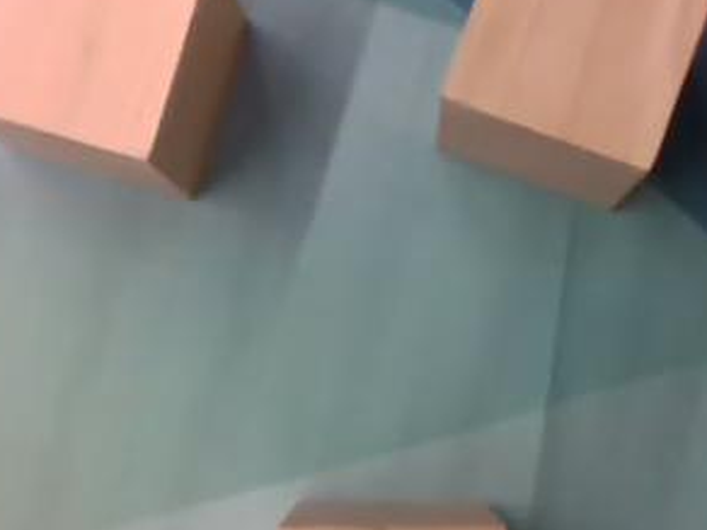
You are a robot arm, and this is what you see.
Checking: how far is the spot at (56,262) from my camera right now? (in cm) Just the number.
33.7
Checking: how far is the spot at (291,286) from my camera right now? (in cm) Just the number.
33.3
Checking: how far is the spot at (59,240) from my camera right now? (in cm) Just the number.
33.8
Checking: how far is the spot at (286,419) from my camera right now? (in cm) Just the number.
32.8
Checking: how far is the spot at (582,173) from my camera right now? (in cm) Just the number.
30.3
